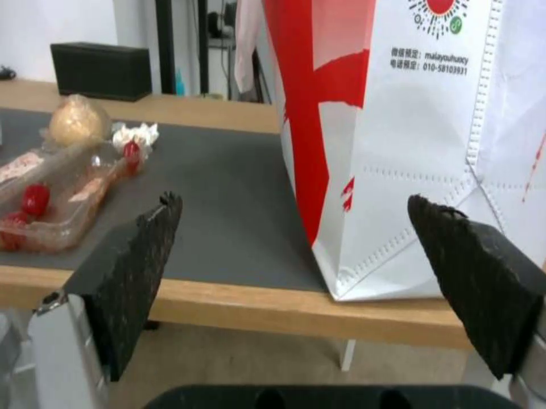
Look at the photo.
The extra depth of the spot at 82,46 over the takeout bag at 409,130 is 50 centimetres.
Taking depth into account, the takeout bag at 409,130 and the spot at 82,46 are 82 centimetres apart.
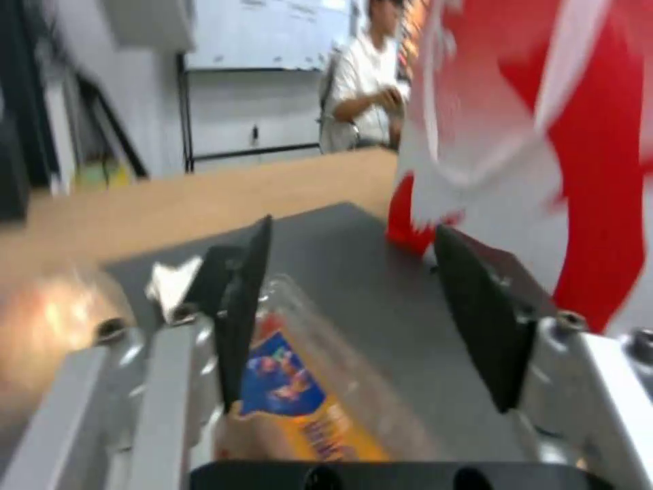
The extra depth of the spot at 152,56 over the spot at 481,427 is 219 centimetres.
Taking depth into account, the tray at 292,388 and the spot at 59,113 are 157 centimetres apart.
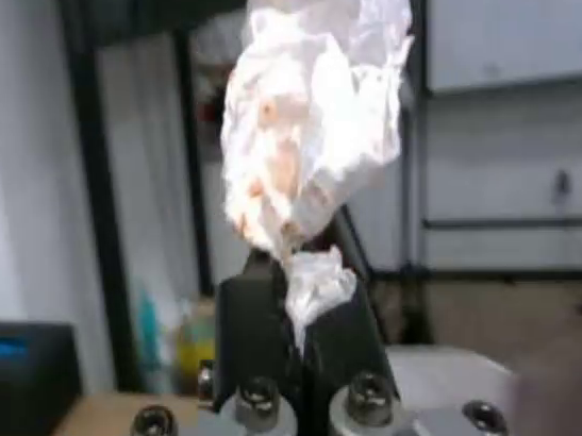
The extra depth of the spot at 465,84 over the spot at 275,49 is 245 centimetres.
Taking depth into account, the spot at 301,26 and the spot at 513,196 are 301 centimetres apart.
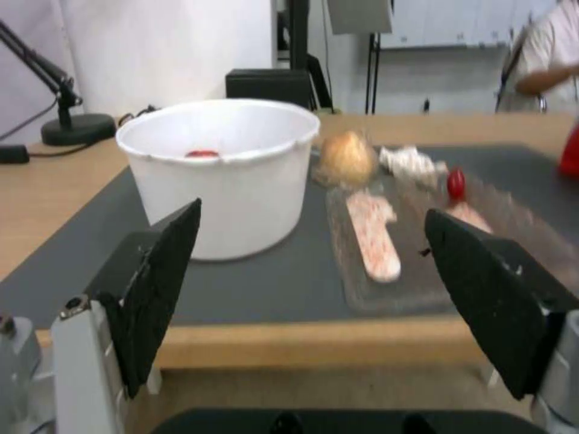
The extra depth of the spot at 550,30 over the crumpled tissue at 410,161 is 125 centimetres.
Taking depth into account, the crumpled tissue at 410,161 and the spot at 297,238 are 22 centimetres apart.
